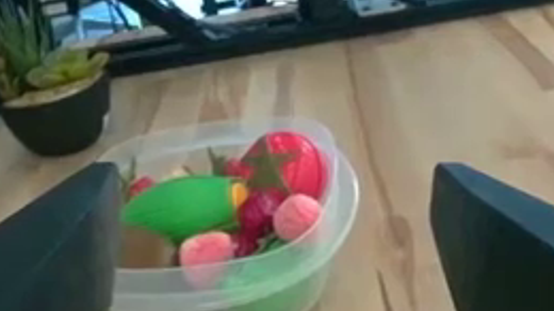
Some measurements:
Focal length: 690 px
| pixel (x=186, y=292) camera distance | 13 in. |
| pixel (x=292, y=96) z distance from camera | 25 in. |
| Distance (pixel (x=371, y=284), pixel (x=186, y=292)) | 4 in. |
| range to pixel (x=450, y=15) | 29 in. |
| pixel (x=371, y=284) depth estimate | 15 in. |
